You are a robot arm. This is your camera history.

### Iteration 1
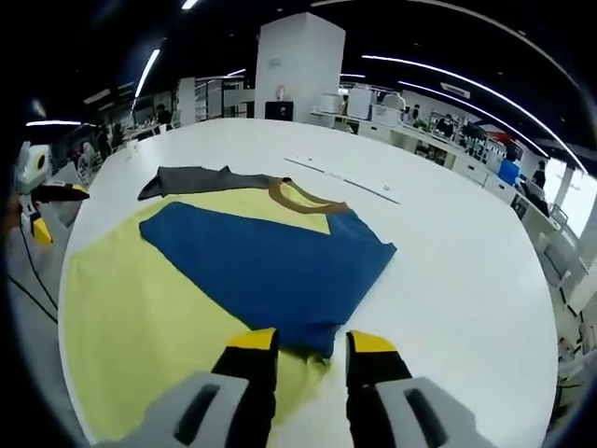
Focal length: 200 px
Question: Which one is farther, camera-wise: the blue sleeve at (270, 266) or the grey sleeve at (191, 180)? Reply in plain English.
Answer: The grey sleeve sits farther back.

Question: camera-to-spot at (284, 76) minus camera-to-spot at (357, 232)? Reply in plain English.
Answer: The spot at (284, 76) is 72.8 in farther back.

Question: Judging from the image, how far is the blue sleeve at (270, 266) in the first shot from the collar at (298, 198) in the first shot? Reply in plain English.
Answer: About 5.5 in.


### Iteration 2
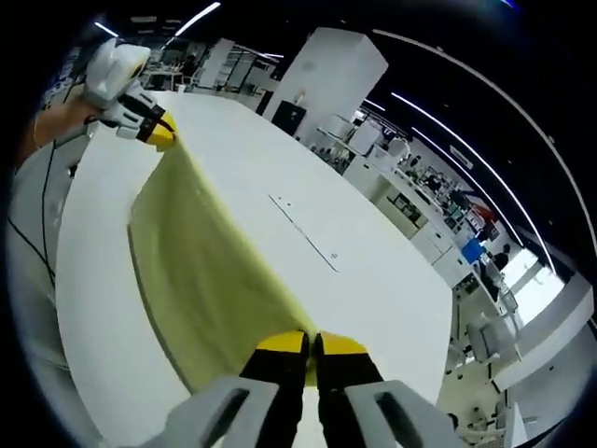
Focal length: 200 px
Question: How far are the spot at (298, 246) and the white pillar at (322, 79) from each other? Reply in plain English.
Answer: About 115.4 in apart.

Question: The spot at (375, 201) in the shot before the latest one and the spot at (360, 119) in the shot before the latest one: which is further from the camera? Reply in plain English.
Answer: I think the spot at (360, 119) in the shot before the latest one.

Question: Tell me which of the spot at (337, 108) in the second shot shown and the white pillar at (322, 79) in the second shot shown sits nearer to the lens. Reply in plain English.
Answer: The white pillar at (322, 79) in the second shot shown is closer to the camera.

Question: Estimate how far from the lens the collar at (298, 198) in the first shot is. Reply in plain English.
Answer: Somewhere near 11.7 in.

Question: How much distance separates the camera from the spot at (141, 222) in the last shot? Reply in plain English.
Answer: The depth is 7.4 in.

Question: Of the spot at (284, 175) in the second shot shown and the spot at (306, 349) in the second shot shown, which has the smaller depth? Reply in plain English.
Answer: The spot at (306, 349) in the second shot shown sits closer.

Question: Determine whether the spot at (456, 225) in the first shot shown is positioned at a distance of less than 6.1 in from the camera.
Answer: No

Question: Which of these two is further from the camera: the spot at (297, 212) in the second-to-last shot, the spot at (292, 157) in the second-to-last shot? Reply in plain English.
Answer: The spot at (292, 157) in the second-to-last shot.

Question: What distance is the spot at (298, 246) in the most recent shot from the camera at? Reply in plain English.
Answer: About 17.8 in.

